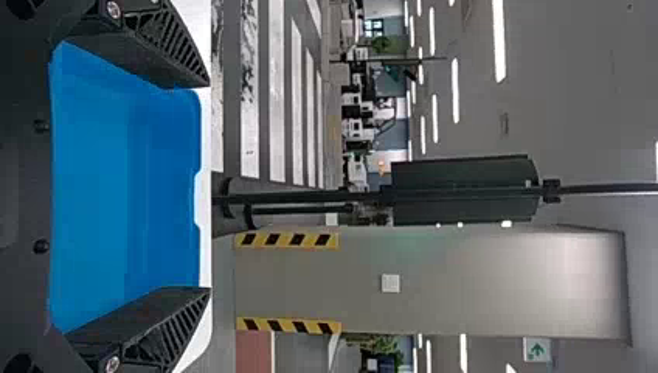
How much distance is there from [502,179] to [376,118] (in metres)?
8.986

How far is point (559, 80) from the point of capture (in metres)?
3.017

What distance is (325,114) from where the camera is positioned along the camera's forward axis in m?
7.173

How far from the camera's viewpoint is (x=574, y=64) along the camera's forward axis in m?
2.776

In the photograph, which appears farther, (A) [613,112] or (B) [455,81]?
(B) [455,81]

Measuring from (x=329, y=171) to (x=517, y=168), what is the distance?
5979mm

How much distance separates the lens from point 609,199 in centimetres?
237.1

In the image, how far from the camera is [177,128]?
0.504m

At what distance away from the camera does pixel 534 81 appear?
3501mm

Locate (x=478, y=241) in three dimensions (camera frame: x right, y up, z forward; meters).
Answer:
(1.009, -0.397, 2.347)

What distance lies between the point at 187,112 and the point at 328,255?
2.075m

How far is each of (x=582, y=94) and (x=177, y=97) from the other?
3163mm

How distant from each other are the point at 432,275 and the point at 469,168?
3.194ft

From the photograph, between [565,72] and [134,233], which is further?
[565,72]

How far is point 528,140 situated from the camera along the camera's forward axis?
3.646 m

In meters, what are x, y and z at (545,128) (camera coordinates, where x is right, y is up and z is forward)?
(2.072, 0.556, 3.284)

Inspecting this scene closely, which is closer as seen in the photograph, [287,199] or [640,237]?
[287,199]

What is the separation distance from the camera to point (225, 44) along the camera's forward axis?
2.499m

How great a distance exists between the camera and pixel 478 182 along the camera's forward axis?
5.494ft

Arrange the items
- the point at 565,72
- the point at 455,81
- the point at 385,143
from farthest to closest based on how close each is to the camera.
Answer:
the point at 385,143 → the point at 455,81 → the point at 565,72

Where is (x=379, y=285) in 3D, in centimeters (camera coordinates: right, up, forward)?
(32.3, -72.0, 241.6)

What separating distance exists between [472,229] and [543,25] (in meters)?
2.310

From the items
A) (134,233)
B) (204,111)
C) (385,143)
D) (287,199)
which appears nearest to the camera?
(134,233)
